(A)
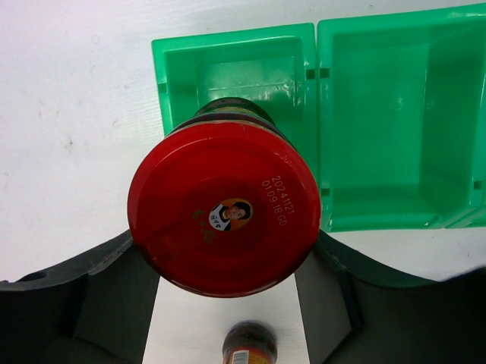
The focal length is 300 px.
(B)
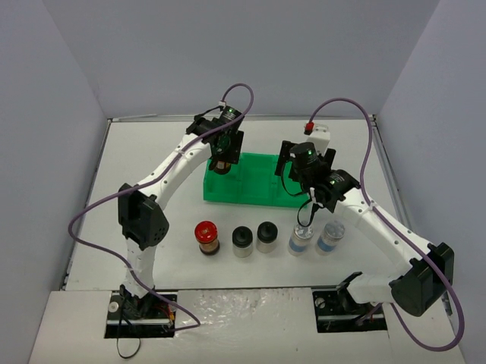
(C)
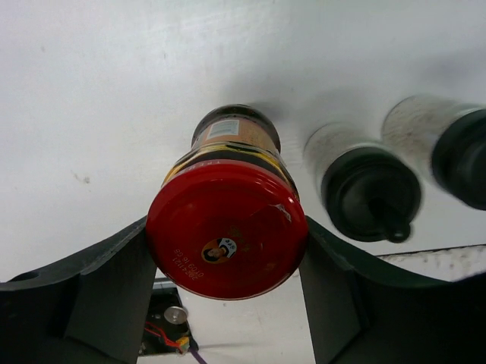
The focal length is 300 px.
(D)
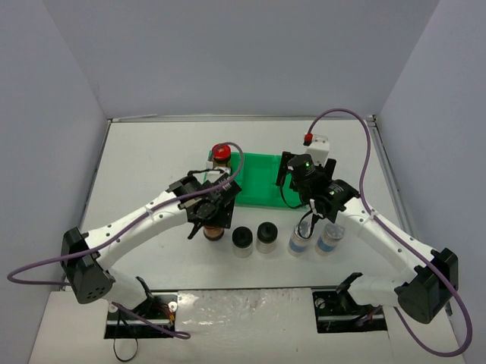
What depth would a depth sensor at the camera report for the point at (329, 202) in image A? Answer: Roughly 23.5 centimeters.
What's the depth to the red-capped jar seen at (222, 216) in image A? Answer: Roughly 9.9 centimeters.
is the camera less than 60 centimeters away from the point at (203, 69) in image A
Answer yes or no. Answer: Yes.
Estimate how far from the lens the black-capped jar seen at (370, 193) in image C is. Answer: Roughly 18.5 centimeters.
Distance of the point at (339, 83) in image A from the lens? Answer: Roughly 28.2 centimeters.
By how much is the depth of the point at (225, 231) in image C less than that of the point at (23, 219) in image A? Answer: 25.1 centimeters.
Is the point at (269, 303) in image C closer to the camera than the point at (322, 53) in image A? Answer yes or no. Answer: No.
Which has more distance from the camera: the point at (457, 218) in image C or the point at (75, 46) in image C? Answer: The point at (457, 218) in image C.
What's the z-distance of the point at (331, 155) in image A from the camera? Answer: Roughly 22.7 centimeters.
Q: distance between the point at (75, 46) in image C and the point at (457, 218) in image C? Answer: Roughly 41.4 centimeters.
